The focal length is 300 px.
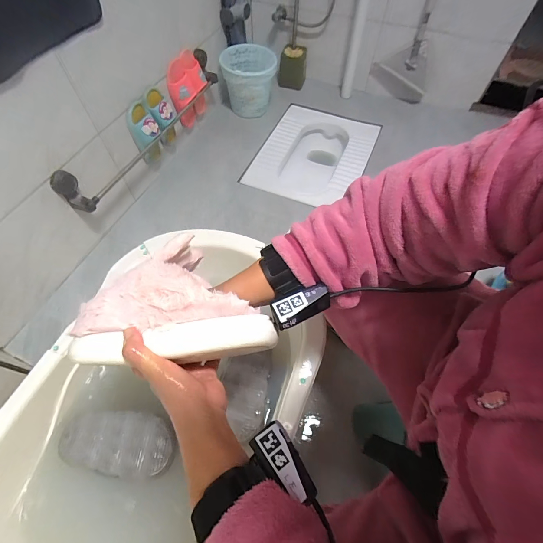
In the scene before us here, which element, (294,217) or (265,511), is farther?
(294,217)

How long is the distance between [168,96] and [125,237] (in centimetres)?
50.0

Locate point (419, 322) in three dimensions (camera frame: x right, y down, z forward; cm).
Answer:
(20.1, 6.9, 40.9)

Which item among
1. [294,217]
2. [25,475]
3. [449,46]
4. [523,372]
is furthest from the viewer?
[449,46]

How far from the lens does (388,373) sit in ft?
1.537

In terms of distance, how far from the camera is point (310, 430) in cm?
72.7

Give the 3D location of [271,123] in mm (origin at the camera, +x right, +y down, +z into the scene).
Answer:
(1, -682, 1385)

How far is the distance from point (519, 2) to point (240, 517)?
1704mm

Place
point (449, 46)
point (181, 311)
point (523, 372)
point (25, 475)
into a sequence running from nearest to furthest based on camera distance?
point (523, 372)
point (181, 311)
point (25, 475)
point (449, 46)

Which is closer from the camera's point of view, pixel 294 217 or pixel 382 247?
pixel 382 247

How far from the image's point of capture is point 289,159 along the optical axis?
1254 millimetres

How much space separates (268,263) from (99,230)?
2.701 ft

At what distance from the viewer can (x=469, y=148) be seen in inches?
10.05

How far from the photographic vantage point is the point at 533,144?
208 mm

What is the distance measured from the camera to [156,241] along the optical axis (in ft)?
2.442

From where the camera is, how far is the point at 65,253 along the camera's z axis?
89.0 centimetres

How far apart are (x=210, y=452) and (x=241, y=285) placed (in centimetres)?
16.9

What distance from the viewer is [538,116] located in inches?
8.43

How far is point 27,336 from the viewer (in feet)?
2.679

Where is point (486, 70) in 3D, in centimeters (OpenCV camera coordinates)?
(89.3, -83.5, 124.7)

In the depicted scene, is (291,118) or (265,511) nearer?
(265,511)

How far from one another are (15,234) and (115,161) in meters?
0.341

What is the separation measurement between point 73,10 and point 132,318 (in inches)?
31.43
